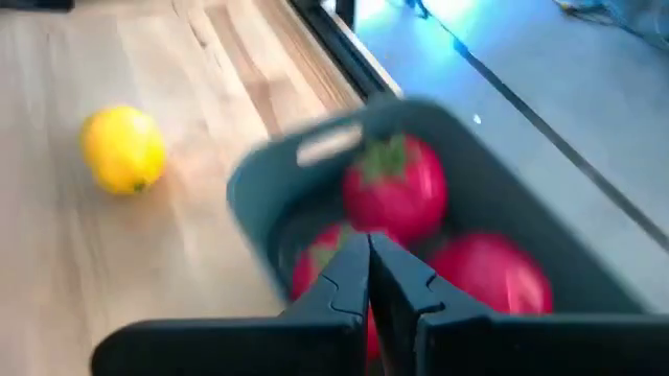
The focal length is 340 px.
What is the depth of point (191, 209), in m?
0.24
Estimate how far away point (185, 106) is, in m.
0.29
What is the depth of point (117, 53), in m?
0.31
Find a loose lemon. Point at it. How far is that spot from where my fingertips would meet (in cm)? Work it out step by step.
Where the fingertips would meet: pixel (373, 245), depth ~ 10.9 cm
Loose lemon: pixel (123, 148), depth ~ 21.1 cm
Forward = object depth - fingertip depth = 21.1 - 10.9 = 10.2 cm
Right of the fingertips ~ -14.6 cm
Down from the fingertips ~ -4.3 cm
Distance = sqrt(forward**2 + right**2 + down**2) = sqrt(10.2**2 + (-14.6)**2 + (-4.3)**2) = 18.3 cm
